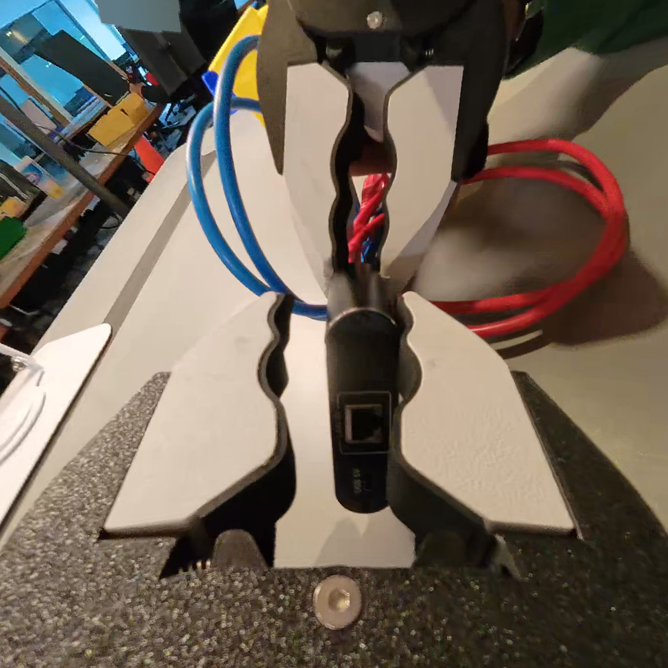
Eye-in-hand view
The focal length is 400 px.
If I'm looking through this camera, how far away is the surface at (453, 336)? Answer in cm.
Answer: 10.3 centimetres
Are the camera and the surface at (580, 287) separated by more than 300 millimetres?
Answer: no
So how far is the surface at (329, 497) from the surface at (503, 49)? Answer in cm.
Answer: 19.0 centimetres
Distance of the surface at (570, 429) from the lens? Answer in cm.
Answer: 7.7 centimetres
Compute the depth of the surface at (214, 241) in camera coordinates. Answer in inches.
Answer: 6.6 inches
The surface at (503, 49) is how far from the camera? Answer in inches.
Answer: 5.5 inches
